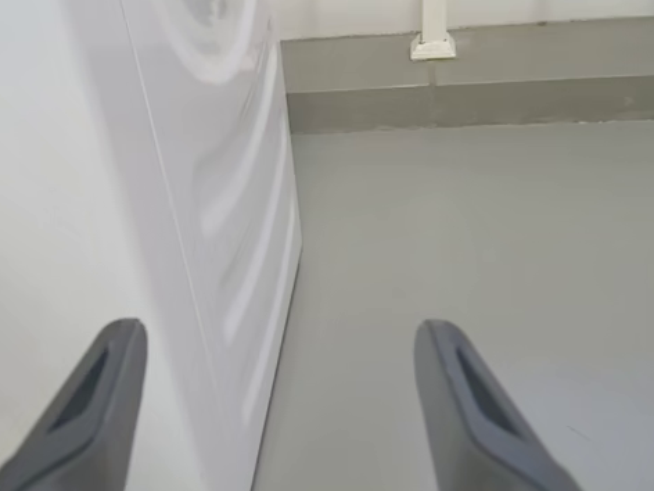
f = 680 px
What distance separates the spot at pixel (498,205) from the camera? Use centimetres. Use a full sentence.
The spot at pixel (498,205) sits 85 cm from the camera.
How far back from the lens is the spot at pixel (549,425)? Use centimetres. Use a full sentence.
The spot at pixel (549,425) sits 59 cm from the camera.
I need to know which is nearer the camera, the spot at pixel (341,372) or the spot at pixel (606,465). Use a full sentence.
Measured from the camera, the closer of the spot at pixel (341,372) and the spot at pixel (606,465) is the spot at pixel (606,465).
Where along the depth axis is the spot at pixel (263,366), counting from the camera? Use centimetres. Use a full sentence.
Relative to the camera, the spot at pixel (263,366) sits at a depth of 60 cm.
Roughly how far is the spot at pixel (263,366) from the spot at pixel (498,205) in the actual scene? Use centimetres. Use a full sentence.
The Euclidean distance from the spot at pixel (263,366) to the spot at pixel (498,205) measures 39 cm.
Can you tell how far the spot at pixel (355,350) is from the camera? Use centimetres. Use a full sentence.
From the viewpoint of this photo, the spot at pixel (355,350) is 68 cm away.
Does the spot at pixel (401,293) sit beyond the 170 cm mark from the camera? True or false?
false
